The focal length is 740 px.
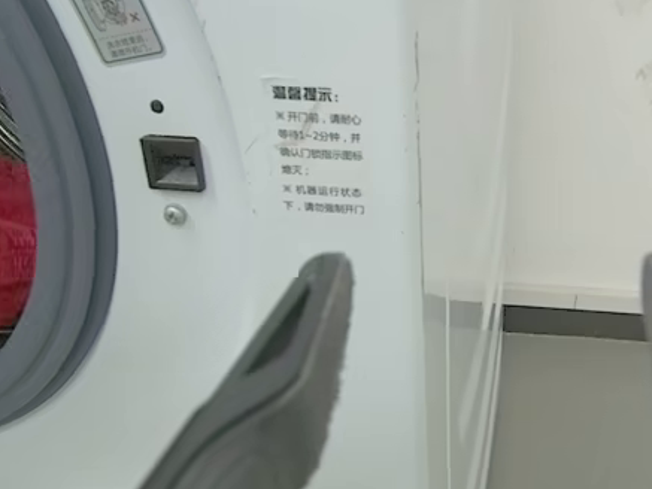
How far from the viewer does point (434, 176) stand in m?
0.285

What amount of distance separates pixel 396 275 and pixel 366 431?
0.081 meters

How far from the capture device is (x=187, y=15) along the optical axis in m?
0.271

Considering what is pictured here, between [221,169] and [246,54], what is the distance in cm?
5.9

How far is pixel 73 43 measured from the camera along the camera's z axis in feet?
0.960

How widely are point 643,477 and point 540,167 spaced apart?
38.0cm

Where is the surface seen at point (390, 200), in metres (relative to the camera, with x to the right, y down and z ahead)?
(0.023, -0.016, 0.261)

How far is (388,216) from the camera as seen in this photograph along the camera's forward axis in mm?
265

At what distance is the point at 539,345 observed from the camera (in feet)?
3.112

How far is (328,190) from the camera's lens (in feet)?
0.874

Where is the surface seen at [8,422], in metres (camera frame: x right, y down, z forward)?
(-0.158, 0.091, 0.413)

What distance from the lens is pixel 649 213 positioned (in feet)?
2.785

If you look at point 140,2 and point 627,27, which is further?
point 627,27

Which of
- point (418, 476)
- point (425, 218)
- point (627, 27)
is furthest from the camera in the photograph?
point (627, 27)

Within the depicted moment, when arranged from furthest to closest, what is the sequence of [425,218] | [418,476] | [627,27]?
[627,27], [418,476], [425,218]

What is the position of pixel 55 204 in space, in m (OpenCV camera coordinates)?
(-0.107, -0.016, 0.326)

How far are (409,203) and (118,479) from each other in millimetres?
242

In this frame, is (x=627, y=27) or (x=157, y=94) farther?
(x=627, y=27)

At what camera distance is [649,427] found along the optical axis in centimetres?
78.6

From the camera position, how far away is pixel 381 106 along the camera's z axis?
0.246 metres

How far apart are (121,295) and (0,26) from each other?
4.66 inches

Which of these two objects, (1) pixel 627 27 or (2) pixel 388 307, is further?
(1) pixel 627 27

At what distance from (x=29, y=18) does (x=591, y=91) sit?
66.6 centimetres
